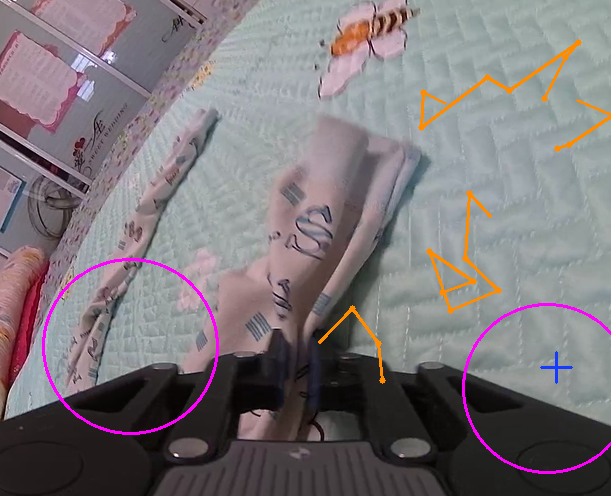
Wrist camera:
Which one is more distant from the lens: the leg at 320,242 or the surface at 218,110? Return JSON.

{"estimate": "surface at 218,110"}

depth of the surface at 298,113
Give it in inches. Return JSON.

{"estimate_in": 11.4}

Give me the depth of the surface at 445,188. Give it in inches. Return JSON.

{"estimate_in": 6.1}

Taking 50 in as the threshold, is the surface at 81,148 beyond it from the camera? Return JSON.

{"estimate": true}

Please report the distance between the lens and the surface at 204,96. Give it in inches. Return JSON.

{"estimate_in": 22.4}

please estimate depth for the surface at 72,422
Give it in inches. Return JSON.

{"estimate_in": 2.2}

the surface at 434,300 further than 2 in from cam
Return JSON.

{"estimate": true}

